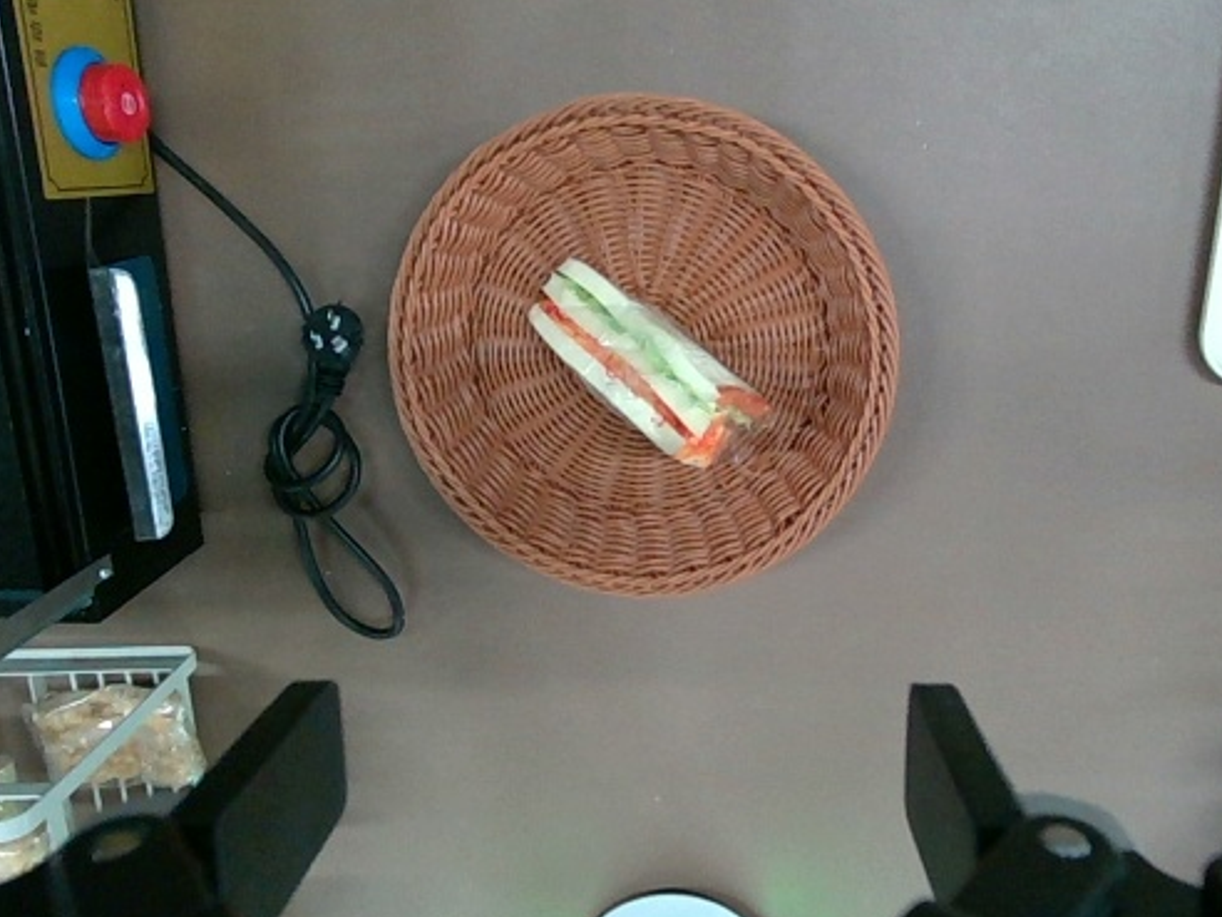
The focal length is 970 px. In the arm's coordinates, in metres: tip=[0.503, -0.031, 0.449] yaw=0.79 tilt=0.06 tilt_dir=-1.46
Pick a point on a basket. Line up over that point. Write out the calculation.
Basket: pixel (684, 200)
Spot straight below the gripper: (705, 325)
Gap right in the image ~ -0.012 m
Gap up in the image ~ 0.076 m
Image right, in the arm's axes = (cos(yaw), sin(yaw)) = (cos(0.79), sin(0.79)) = (0.704, 0.710)
Image up, in the arm's axes = (-sin(yaw), cos(yaw)) = (-0.710, 0.704)
Move = gap right * image right + gap up * image up = -0.012 * (0.704, 0.710) + 0.076 * (-0.710, 0.704) = (-0.062, 0.045) m
Target = tip + move = (0.503, -0.031) + (-0.062, 0.045) = (0.441, 0.014) m
Length of the move = sqrt((-0.062)**2 + 0.045**2) = 0.077 m
Already lined up (within 0.02 m)? 0.077 >= 0.02, so no
